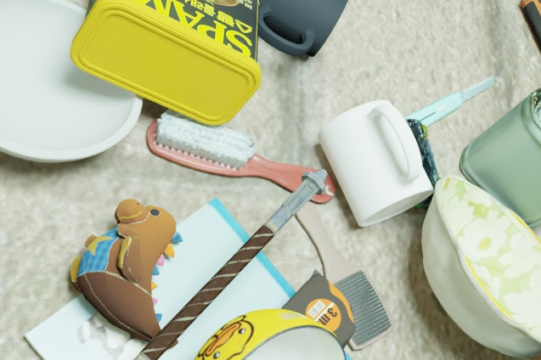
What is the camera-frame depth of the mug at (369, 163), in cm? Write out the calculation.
Opposite edges: (352, 107), (403, 212)
Physical size across the line of sight ≈ 10.2 cm
Apparent size = √((403 − 352)² + (212 − 107)²) = 117 px
Focal length ≈ 780 px
Distance from the camera = focal length × physical size ÷ apparent size = 780 × 10.2 ÷ 117 = 68.0 cm
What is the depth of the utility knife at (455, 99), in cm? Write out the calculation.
Opposite edges: (409, 119), (494, 77)
Physical size across the line of sight ≈ 10.0 cm
Apparent size = √((494 − 409)² + (119 − 77)²) = 95 px
Distance from the camera = focal length × physical size ÷ apparent size = 780 × 10.0 ÷ 95 = 82.1 cm
